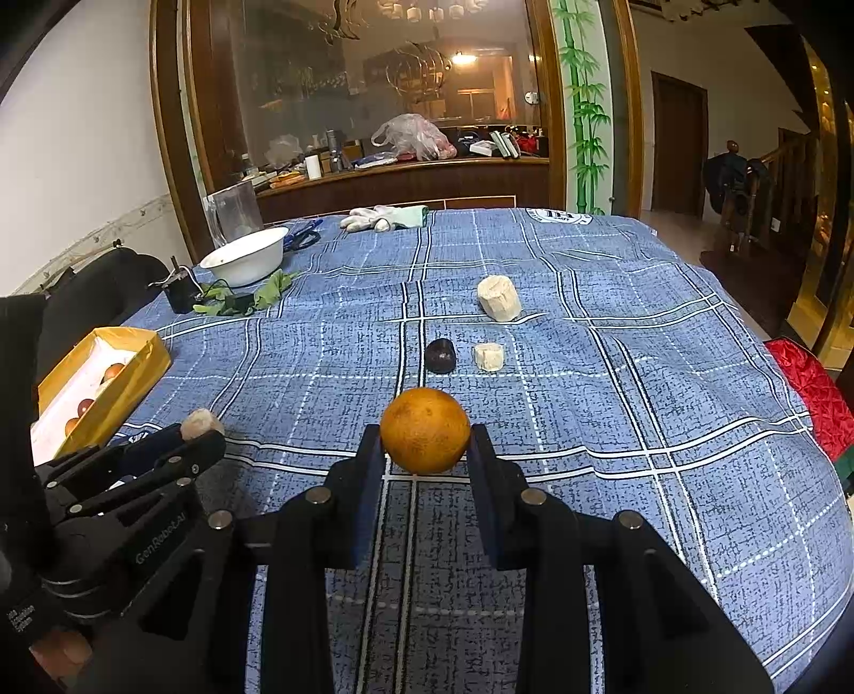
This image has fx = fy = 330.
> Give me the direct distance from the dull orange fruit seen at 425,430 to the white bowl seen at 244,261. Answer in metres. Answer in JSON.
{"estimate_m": 0.407}
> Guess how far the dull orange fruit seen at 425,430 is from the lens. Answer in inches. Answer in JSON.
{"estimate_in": 4.1}
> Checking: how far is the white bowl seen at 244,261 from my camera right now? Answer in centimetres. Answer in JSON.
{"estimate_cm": 39.3}
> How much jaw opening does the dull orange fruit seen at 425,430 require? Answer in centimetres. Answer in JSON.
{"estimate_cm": 3.0}
